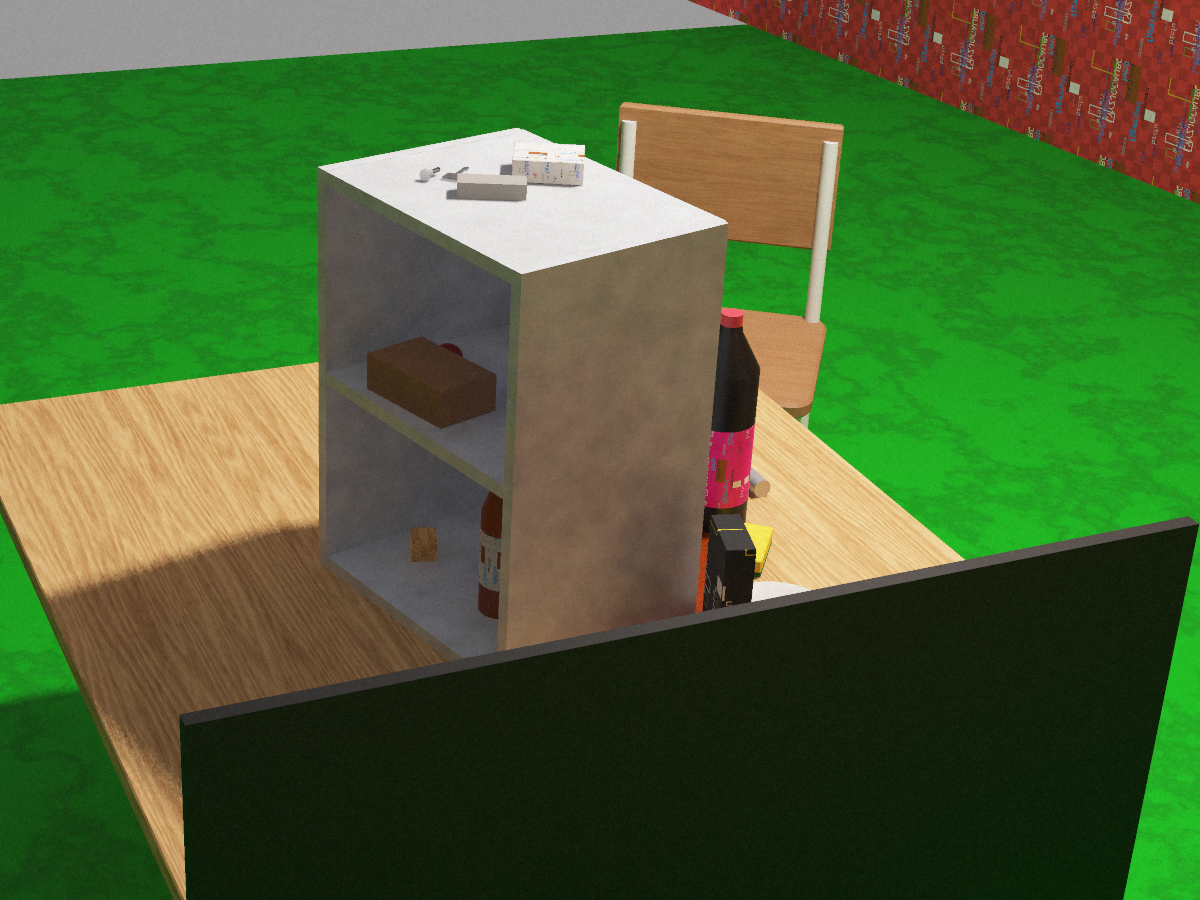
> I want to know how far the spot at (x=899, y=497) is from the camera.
roughly 4.52 meters
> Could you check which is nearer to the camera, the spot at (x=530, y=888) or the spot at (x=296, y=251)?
the spot at (x=530, y=888)
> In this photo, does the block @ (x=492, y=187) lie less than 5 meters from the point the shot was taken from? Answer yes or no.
yes
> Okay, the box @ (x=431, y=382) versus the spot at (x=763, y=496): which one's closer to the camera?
the box @ (x=431, y=382)
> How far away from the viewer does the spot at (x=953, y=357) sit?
roughly 5.20 meters
